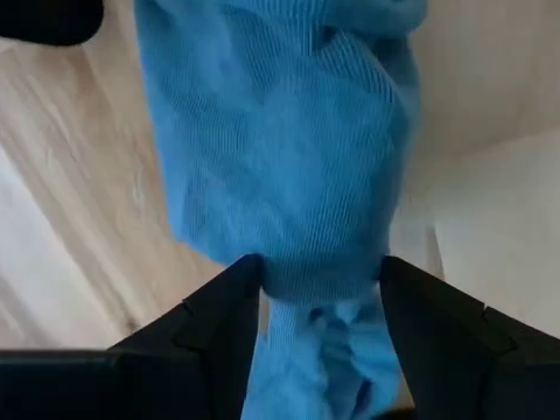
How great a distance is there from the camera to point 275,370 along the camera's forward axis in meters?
0.120

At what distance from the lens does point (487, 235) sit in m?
0.128

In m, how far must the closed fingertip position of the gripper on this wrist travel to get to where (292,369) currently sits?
0.032

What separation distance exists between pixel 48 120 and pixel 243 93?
75 millimetres

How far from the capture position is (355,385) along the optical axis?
121 mm

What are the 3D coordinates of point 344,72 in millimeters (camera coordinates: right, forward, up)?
(14, 79, 29)

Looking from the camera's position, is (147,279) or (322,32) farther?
(147,279)

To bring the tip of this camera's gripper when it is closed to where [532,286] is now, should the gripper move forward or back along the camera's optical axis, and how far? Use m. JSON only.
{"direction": "forward", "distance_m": 0.025}

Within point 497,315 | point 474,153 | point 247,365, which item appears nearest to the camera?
point 497,315

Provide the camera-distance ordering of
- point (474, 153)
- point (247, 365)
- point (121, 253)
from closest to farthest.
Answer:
point (247, 365)
point (474, 153)
point (121, 253)

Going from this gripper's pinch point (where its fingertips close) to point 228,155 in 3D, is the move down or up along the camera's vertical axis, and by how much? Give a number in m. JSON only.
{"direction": "up", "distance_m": 0.034}

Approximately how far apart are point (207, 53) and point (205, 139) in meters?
0.021

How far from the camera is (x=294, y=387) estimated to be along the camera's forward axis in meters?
0.119

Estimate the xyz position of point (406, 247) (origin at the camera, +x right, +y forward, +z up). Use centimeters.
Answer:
(4.5, 13.2, -1.3)

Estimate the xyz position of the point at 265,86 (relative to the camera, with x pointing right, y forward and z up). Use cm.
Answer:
(-0.3, 8.6, 2.8)

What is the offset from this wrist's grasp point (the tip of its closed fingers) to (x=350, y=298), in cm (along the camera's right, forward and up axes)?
(0.7, -0.9, -0.3)

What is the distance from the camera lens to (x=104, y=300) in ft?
0.488

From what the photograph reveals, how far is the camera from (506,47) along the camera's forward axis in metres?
0.106

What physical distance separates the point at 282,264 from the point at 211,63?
0.052 meters

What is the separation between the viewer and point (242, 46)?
84mm

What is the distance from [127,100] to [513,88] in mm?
117

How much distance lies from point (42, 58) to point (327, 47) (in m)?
0.091

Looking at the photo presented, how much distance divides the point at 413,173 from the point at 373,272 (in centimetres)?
4.1

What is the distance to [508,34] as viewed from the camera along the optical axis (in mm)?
105

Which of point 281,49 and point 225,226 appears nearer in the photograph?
point 281,49

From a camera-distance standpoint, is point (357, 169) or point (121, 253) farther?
point (121, 253)

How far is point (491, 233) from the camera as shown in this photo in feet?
0.420
